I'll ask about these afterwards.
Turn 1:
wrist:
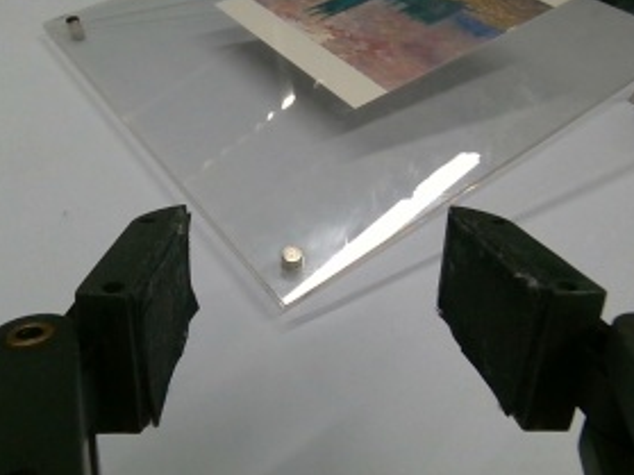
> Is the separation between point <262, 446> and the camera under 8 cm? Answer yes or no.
no
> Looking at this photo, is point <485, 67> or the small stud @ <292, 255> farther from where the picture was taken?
point <485, 67>
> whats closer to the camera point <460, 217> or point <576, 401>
point <576, 401>
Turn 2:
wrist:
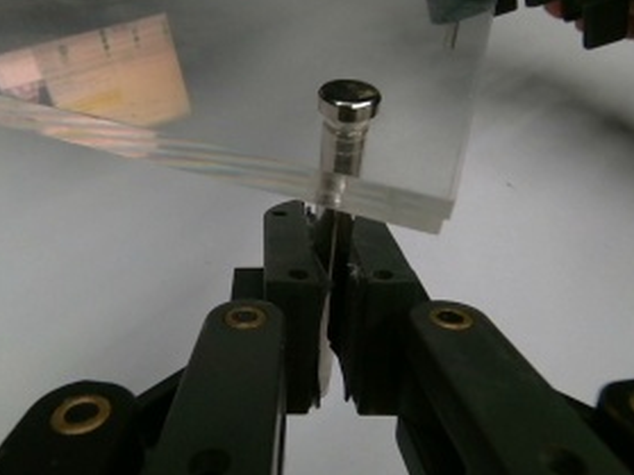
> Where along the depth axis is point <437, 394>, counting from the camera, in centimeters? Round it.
about 7 cm
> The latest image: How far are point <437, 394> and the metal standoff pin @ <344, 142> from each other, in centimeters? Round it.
about 4 cm
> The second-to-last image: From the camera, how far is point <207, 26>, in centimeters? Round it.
about 34 cm
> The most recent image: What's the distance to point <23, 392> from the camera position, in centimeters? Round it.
about 13 cm
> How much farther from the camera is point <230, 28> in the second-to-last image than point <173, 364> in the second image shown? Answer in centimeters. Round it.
20 cm
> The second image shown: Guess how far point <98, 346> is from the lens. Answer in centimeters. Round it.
about 14 cm
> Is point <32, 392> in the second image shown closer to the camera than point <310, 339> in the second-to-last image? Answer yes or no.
yes
